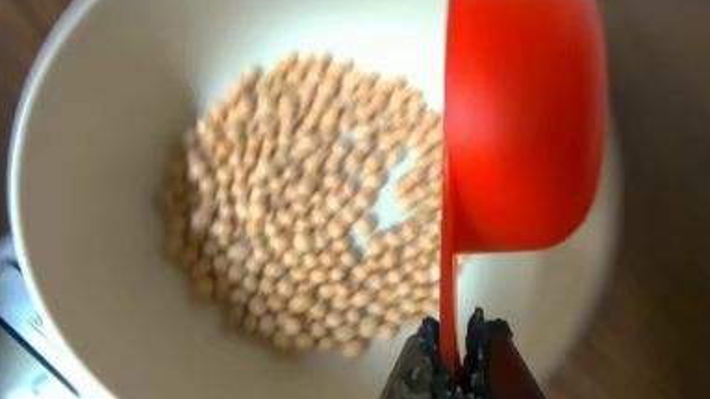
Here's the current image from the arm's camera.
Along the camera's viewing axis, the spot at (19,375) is 239 mm out.
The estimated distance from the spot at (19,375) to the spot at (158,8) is 144 mm.
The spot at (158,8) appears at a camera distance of 193 mm.
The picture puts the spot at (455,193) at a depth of 95 mm.
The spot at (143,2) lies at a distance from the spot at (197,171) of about 63 mm.
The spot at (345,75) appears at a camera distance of 238 mm.
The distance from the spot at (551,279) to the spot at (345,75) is 112 mm.
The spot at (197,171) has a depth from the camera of 228 mm.
